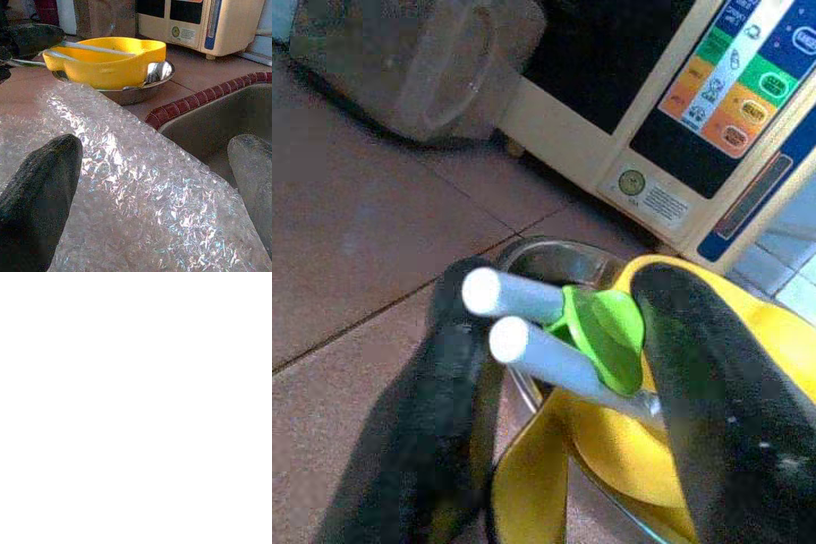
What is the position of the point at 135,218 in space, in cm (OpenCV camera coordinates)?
(-0.1, 4.1, 11.4)

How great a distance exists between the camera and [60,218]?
76 mm

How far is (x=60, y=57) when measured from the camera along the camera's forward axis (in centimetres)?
26.0

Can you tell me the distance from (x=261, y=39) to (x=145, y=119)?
0.373 m

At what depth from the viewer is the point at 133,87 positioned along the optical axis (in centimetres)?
27.0

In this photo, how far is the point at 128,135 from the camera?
0.158m

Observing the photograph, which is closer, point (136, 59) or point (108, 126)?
point (108, 126)

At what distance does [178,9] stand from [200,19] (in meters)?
0.052

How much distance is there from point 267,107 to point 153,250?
1.245ft

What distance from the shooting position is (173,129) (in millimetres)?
294

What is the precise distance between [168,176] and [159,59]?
0.202m

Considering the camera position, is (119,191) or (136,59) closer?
(119,191)

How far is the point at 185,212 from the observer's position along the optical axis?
0.112 meters

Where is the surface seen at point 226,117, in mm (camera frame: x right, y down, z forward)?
(149, -31, 368)

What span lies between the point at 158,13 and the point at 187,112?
26.0cm

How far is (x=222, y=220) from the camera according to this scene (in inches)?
4.18

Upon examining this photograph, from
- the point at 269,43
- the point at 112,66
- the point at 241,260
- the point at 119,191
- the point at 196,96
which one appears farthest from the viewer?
the point at 269,43

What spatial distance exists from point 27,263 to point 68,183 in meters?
0.027

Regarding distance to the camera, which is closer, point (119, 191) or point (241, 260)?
point (241, 260)

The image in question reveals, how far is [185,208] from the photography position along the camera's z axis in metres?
0.113

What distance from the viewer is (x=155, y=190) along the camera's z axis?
0.123 m

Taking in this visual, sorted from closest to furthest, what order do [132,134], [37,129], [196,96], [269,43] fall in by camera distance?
[132,134] → [37,129] → [196,96] → [269,43]

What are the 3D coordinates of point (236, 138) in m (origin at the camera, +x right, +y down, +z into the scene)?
(0.041, 0.001, 0.090)
